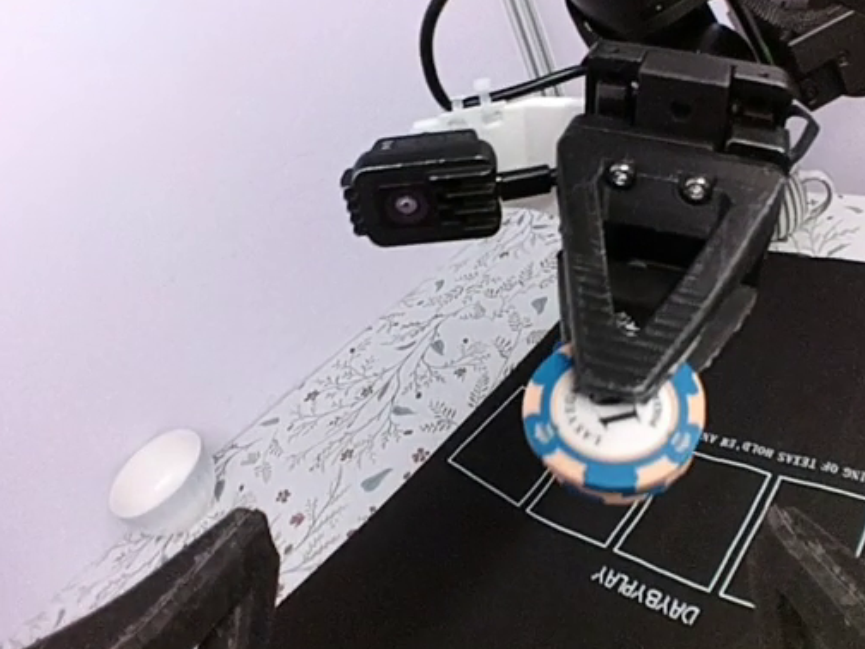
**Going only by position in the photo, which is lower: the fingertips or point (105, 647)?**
point (105, 647)

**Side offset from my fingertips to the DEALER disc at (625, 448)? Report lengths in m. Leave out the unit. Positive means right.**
+0.023

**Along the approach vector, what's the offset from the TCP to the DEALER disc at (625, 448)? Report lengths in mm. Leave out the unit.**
23

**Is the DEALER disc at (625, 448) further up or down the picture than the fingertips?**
up

